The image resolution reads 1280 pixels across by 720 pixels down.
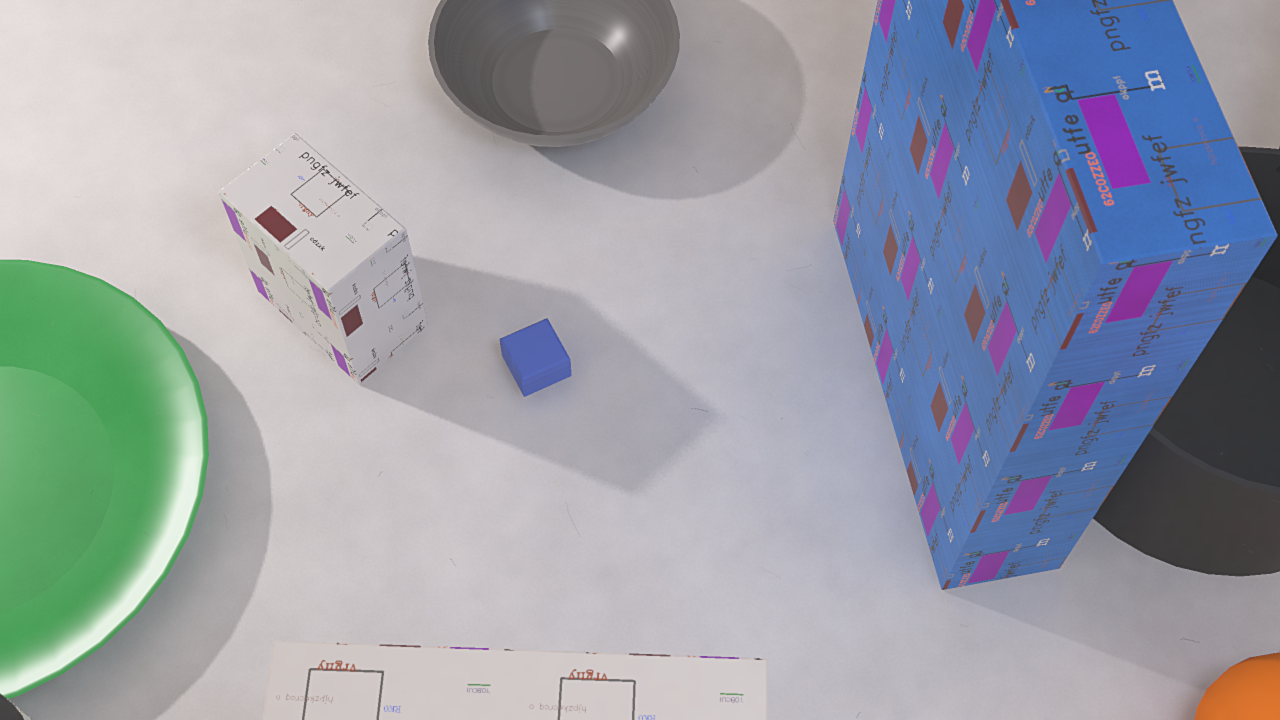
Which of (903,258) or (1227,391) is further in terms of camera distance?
(1227,391)

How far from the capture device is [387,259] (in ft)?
2.33

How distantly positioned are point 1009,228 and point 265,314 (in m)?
0.39

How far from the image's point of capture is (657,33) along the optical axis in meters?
0.84

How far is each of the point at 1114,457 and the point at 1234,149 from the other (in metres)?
0.16

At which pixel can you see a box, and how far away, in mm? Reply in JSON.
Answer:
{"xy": [1036, 255], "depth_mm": 529}

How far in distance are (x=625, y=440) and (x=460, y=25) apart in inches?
9.63

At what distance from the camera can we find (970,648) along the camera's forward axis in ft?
2.33

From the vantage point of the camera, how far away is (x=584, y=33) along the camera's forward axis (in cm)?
86.4

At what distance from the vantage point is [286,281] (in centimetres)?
73.5

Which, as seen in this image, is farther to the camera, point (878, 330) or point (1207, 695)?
point (878, 330)

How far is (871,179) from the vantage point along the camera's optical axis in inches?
28.48

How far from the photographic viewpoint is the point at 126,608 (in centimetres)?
69.2

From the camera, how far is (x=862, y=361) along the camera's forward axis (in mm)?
776

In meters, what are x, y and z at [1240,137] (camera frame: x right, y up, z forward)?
(0.312, 0.116, 0.839)

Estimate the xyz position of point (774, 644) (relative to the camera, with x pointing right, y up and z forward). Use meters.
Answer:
(0.059, -0.125, 0.709)

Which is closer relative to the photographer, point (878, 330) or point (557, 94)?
point (878, 330)

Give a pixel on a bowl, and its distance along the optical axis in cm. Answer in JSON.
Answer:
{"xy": [553, 64], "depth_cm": 85.4}

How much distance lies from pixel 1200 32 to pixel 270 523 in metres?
0.55
